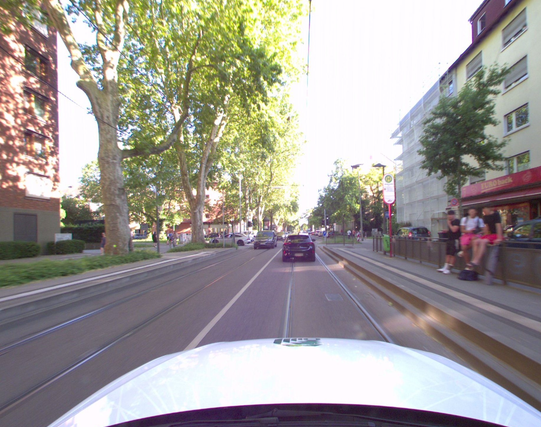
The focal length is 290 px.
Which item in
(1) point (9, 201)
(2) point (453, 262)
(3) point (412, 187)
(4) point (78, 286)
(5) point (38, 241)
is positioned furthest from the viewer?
(3) point (412, 187)

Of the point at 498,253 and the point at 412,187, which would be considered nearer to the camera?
the point at 498,253

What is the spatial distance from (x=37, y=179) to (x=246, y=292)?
23367 millimetres

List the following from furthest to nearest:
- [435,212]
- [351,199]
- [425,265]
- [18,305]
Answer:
[351,199] → [435,212] → [425,265] → [18,305]

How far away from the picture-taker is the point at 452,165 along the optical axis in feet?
54.9

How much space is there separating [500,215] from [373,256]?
21.4 ft

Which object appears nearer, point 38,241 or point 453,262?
point 453,262

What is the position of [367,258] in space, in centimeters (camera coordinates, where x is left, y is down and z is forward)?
(-414, 187, 1158)

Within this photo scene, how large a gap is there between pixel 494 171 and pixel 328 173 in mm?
31270

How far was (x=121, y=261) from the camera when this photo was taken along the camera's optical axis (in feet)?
41.5

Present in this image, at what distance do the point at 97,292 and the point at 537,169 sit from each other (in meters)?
20.3

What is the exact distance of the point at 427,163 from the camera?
1630cm

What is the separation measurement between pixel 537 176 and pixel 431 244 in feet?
35.2

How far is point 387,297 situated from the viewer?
19.0ft

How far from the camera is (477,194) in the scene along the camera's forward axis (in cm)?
1892

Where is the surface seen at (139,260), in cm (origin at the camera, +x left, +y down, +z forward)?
(589, 216, 1356)

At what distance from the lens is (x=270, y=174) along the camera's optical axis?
55671 mm

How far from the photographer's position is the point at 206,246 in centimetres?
2360

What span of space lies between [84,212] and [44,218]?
1554 inches

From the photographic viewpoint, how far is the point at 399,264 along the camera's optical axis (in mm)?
9581

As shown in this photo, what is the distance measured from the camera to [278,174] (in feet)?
156

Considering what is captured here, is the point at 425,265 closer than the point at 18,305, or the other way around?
the point at 18,305

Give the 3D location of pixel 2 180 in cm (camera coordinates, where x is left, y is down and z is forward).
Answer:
(1738, -208, 2046)
